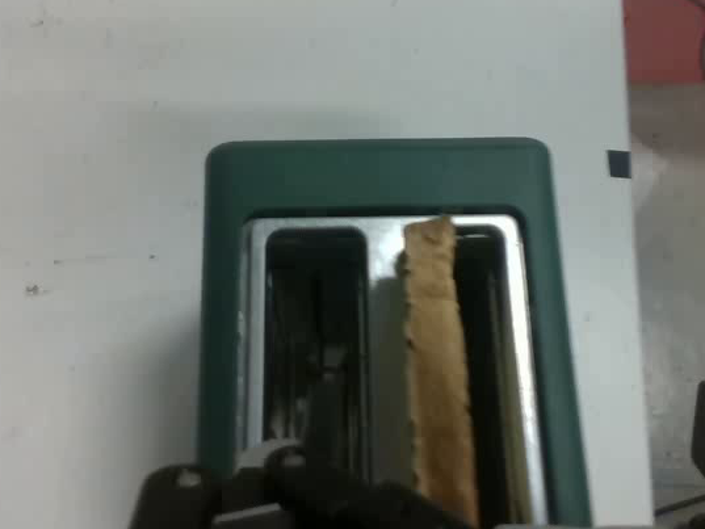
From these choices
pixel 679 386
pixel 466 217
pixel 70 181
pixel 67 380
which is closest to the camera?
pixel 466 217

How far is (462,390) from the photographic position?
0.685ft

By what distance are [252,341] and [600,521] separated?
240mm

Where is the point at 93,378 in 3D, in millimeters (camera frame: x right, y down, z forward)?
(-135, 60, 424)

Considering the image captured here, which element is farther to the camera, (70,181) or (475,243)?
(70,181)

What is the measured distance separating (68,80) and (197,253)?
0.138 meters

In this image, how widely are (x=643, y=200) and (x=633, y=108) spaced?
15.2 centimetres

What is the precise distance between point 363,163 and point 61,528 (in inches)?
9.78

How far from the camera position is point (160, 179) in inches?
18.30

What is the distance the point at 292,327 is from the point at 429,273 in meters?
0.119

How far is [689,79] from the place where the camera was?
119.0cm

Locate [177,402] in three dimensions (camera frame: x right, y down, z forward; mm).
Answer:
(-91, 72, 421)

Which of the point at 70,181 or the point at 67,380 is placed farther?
the point at 70,181

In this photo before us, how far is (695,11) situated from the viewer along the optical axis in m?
1.046

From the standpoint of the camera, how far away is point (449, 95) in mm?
490

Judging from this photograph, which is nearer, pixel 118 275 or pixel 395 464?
pixel 395 464

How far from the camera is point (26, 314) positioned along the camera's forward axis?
43.5 centimetres

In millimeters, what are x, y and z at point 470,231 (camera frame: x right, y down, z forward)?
(42, -12, 281)

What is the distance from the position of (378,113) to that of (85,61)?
0.591 feet

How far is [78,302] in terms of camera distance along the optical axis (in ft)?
1.437

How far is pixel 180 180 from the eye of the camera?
465mm

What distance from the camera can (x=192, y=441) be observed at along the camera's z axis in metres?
0.415

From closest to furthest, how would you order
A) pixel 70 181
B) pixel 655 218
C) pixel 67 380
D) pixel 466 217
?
1. pixel 466 217
2. pixel 67 380
3. pixel 70 181
4. pixel 655 218
